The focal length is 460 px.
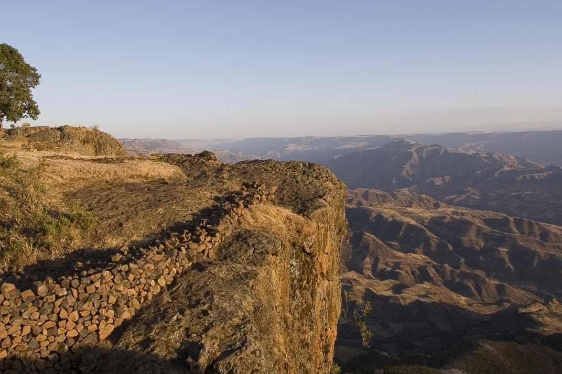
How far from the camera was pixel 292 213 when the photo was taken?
1370 centimetres

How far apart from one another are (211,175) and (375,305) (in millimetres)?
65496

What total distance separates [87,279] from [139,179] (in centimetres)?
733

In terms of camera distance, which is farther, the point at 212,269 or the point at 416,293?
the point at 416,293

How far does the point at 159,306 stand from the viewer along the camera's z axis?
28.3 ft

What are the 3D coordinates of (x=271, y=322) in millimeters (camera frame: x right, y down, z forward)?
(-208, 2625, 9436)

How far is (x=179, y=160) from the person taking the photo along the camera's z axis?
729 inches

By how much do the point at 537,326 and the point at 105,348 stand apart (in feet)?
174

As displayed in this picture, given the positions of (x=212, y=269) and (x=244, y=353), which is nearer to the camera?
(x=244, y=353)

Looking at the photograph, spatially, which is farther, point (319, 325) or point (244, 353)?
point (319, 325)

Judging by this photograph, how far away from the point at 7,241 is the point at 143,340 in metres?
4.18

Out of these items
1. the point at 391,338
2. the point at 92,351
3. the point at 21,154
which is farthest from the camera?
the point at 391,338

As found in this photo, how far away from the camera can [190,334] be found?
8.05 meters

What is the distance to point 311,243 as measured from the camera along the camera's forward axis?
1334 centimetres

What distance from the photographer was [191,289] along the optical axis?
30.0 feet

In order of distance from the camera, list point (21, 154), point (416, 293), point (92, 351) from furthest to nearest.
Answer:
point (416, 293) → point (21, 154) → point (92, 351)

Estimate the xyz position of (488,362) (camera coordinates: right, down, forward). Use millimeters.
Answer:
(14371, 12045, 34103)

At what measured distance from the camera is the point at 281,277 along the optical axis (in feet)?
36.7

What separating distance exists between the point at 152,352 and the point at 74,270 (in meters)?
2.56

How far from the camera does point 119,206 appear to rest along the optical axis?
40.6 feet

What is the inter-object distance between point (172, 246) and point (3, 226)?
12.7 ft

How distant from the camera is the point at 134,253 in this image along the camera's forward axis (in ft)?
31.9

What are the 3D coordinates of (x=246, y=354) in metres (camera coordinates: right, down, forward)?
(-0.58, 2.70, 7.88)
